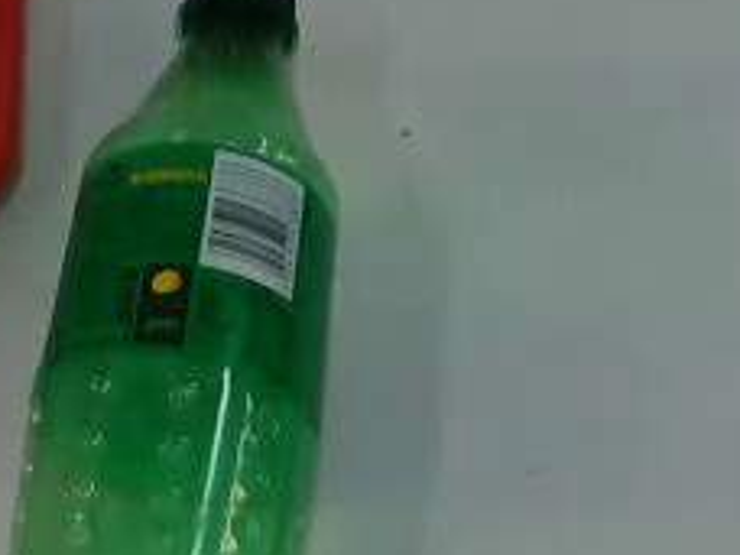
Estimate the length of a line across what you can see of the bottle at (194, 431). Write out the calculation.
Real span ~ 6.1 cm
Opposite edges: (32, 396), (315, 457)
Span in pixels = sqrt((315 - 32)**2 + (457 - 396)**2) = 289 px
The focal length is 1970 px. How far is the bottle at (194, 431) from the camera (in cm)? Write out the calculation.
Depth = focal length * real span / span in pixels = 1970 * 6.1 / 289 = 41.6 cm
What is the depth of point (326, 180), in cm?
47.3
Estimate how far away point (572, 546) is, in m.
0.45
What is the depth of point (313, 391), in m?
0.43
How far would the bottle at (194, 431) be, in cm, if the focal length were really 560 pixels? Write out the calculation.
Depth = focal length * real span / span in pixels = 560 * 6.1 / 289 = 11.8 cm
